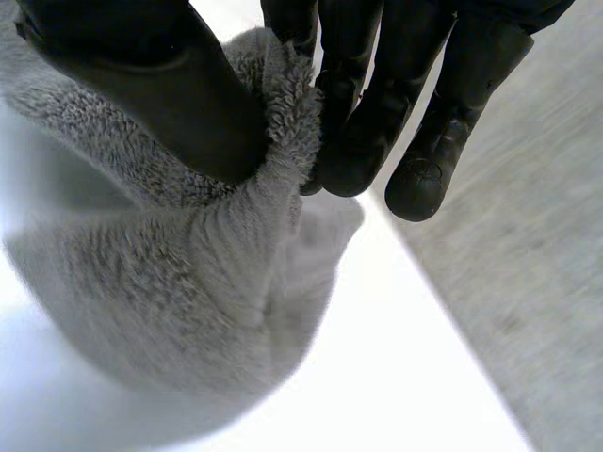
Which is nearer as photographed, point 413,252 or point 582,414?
point 582,414

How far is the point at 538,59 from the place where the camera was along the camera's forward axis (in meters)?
0.546

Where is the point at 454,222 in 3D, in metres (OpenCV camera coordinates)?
(0.255, 0.000, 0.604)

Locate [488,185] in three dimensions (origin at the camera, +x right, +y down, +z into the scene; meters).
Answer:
(0.297, -0.058, 0.575)

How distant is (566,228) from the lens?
1.666 feet

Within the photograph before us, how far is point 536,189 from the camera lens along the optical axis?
1.755ft

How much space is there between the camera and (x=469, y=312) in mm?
577

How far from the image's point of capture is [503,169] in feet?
1.850

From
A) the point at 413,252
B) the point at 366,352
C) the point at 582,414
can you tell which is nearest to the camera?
the point at 366,352

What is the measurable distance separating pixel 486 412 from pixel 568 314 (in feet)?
0.571

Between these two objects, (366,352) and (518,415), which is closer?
(366,352)

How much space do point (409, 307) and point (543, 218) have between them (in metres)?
0.235

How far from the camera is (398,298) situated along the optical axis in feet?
1.613

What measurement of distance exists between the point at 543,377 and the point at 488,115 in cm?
39.4

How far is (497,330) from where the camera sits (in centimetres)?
55.1

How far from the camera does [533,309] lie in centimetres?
52.4

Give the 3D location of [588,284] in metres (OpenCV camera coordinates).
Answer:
(0.385, 0.082, 0.488)

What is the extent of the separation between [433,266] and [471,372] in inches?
6.70

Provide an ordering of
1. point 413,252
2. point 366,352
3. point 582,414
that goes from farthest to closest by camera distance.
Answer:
point 413,252
point 582,414
point 366,352

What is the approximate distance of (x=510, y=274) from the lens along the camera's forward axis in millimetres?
547

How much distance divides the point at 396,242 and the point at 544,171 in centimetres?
23.7

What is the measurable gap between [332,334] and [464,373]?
0.888 feet

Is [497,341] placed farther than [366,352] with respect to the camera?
Yes
